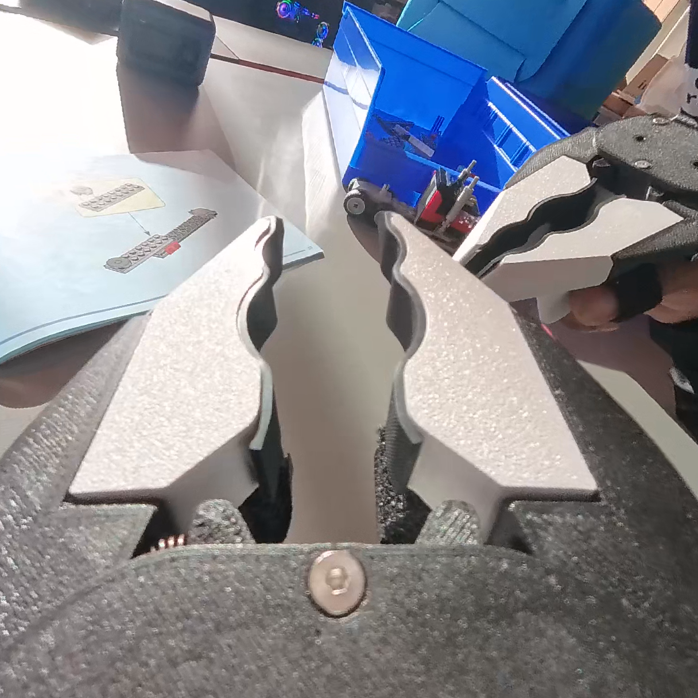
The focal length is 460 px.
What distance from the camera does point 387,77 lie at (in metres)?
0.561

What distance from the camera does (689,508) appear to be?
6.7cm

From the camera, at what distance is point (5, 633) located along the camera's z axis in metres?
0.055

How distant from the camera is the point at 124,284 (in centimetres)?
21.2

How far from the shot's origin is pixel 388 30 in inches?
20.50

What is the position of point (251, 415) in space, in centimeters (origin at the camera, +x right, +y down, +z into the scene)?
(-1.6, 1.0, 7.6)

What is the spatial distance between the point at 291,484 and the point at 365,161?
0.268 meters

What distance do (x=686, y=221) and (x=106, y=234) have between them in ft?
0.889

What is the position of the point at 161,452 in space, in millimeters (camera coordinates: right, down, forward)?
(-28, 14, 71)

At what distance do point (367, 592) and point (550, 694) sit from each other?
0.018 metres

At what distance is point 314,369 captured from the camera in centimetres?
23.6

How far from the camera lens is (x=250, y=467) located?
2.97 inches

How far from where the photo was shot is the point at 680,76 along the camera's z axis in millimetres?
1405

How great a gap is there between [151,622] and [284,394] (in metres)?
0.166

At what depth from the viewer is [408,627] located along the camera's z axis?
0.174ft

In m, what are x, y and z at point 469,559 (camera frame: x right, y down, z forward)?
(0.013, 0.023, 0.058)

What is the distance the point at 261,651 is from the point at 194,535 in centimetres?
1.7
